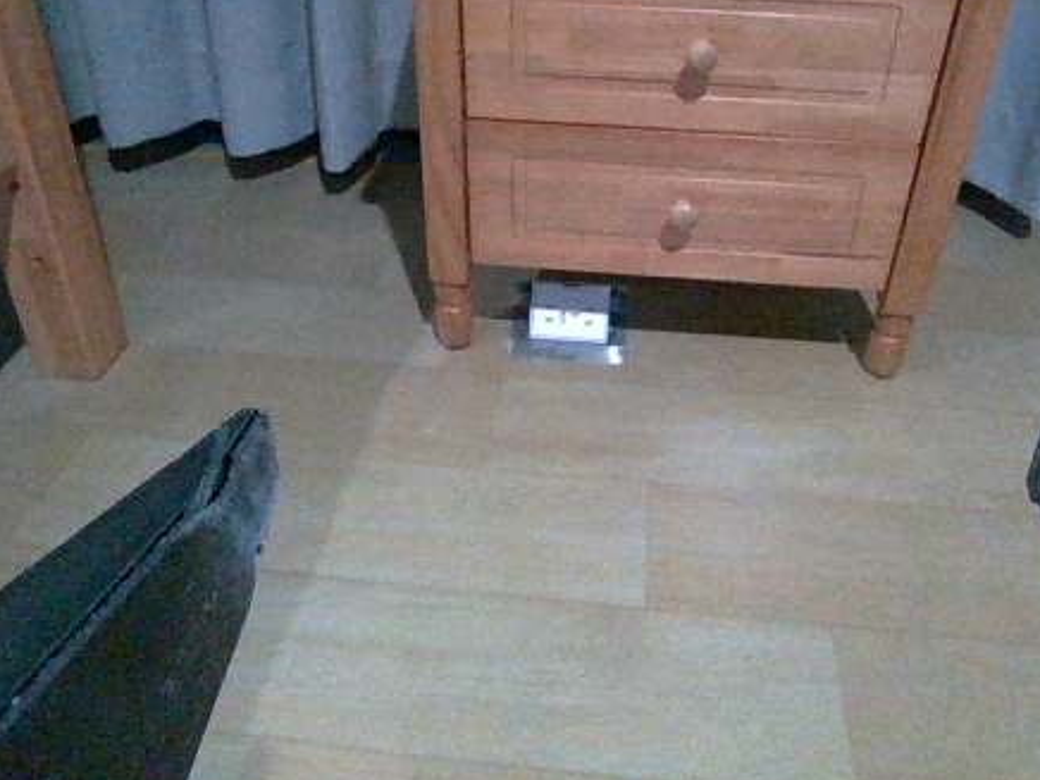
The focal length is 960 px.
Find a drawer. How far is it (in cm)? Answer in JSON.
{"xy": [626, 36], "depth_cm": 71.9}
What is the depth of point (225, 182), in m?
1.228
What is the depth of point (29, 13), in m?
0.706
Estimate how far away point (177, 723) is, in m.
0.083
